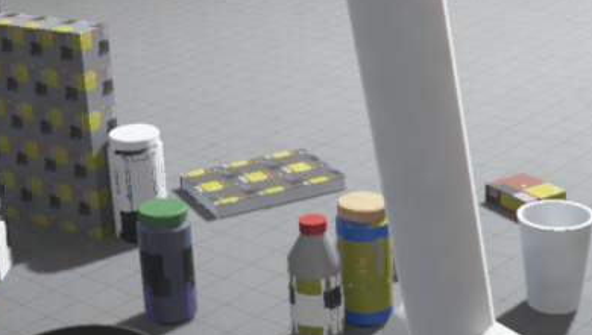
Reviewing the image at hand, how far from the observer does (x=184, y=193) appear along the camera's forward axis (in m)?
1.785

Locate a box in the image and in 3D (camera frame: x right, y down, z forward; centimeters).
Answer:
(519, 193), at (29.5, 3.4, 166.1)

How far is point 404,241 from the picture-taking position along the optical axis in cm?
89.3

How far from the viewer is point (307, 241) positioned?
1310 mm

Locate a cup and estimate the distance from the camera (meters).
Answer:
(554, 253), 1.364 meters

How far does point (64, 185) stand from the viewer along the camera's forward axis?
1.643 meters

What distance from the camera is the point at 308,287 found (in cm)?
131.4

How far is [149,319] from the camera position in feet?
4.617

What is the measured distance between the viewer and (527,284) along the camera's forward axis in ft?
4.625

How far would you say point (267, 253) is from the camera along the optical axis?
1.576 metres
